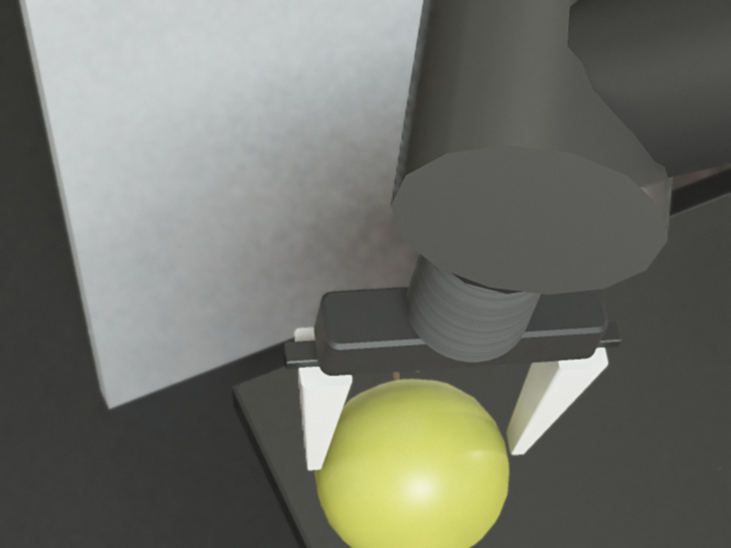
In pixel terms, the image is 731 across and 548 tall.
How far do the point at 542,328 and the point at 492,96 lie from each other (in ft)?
0.629

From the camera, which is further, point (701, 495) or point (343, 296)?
point (701, 495)

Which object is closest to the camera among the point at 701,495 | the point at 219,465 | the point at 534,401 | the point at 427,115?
the point at 427,115

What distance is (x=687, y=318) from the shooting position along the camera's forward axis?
4.326 ft

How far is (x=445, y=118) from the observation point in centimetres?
70.7

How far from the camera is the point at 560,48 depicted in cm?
70.7

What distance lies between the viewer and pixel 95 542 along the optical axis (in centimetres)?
190.0

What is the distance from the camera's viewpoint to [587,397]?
4.240 feet

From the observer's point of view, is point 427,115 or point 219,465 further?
point 219,465

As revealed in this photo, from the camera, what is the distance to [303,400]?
35.43 inches

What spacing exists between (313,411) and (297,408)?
0.380 m

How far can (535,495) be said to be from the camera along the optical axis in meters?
1.262

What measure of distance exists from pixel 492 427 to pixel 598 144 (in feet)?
1.002

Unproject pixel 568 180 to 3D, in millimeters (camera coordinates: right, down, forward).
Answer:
(62, -29, 701)

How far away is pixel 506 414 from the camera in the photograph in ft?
4.223

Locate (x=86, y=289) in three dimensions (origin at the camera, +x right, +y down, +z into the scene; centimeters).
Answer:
(-21.7, 1.2, 178.7)

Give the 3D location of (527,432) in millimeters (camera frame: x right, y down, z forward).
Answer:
(68, 67, 966)

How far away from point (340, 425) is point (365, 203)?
2.932ft

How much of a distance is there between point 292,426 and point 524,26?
60.1cm

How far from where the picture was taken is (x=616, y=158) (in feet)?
2.281

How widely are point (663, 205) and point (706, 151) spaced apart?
23 mm

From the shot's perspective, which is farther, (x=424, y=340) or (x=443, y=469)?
(x=443, y=469)

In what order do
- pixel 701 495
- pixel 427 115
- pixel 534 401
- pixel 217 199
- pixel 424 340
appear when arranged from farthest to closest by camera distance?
pixel 217 199
pixel 701 495
pixel 534 401
pixel 424 340
pixel 427 115
